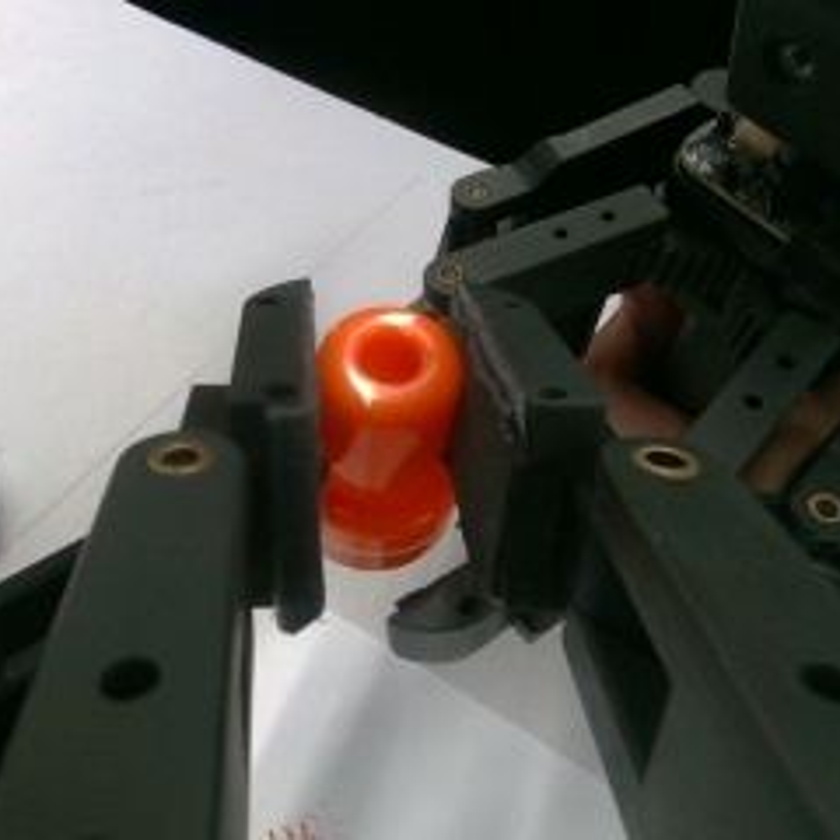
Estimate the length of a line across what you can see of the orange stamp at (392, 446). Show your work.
Physical span ≈ 3.7 cm
Edges: (392, 309), (392, 565)
Span in pixels = 565 − 309 = 256 px
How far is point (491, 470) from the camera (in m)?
0.089
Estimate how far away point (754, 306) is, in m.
0.144
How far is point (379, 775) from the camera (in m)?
0.181
